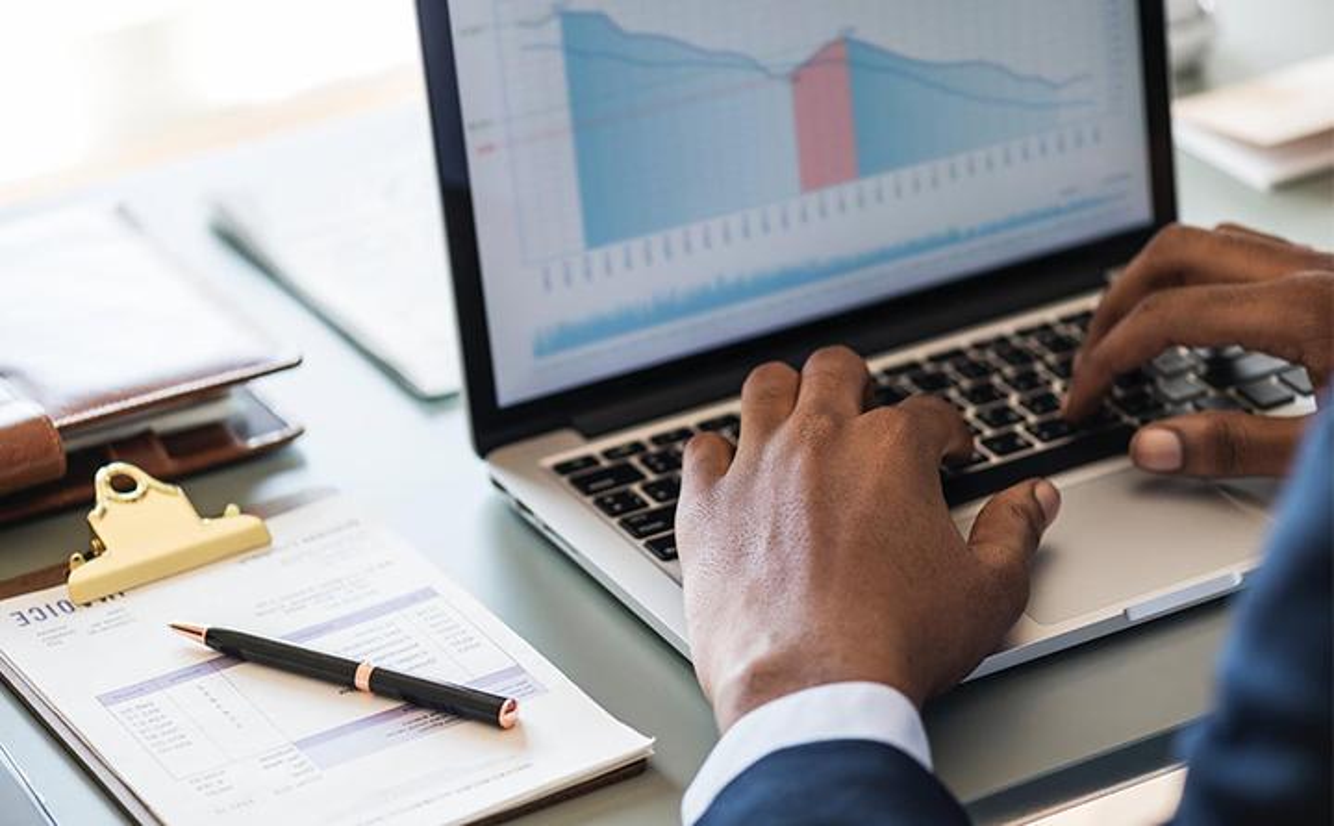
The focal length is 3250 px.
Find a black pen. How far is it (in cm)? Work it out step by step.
Location: (356, 675)
Endpoints: (175, 626), (515, 715)
Size in the image = sqrt((515 - 175)^2 + (715 - 626)^2) = 351 px
Real size: about 11.4 cm
Distance from the camera = focal length * real size / size in the image = 3250 * 11.4 / 351 = 105.6 cm
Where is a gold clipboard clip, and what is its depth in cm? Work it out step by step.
Location: (152, 534)
Endpoints: (71, 556), (262, 521)
Size in the image = sqrt((262 - 71)^2 + (556 - 521)^2) = 194 px
Real size: about 6.8 cm
Distance from the camera = focal length * real size / size in the image = 3250 * 6.8 / 194 = 113.9 cm
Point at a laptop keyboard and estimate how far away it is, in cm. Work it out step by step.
Location: (992, 412)
Endpoints: (569, 484), (1297, 367)
Size in the image = sqrt((1297 - 569)^2 + (484 - 367)^2) = 737 px
Real size: about 27.1 cm
Distance from the camera = focal length * real size / size in the image = 3250 * 27.1 / 737 = 119.5 cm
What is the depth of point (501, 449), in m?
1.197
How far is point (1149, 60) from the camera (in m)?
1.291
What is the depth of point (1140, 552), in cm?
110.7
